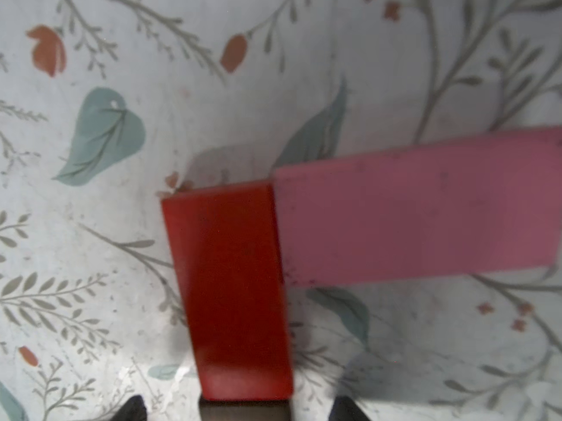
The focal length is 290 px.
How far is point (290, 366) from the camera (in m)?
0.084
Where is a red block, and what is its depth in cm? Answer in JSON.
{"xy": [219, 220], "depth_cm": 7.3}
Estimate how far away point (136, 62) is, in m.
0.078
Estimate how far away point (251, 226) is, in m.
0.072
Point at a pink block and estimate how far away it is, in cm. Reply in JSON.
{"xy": [452, 207], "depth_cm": 6.3}
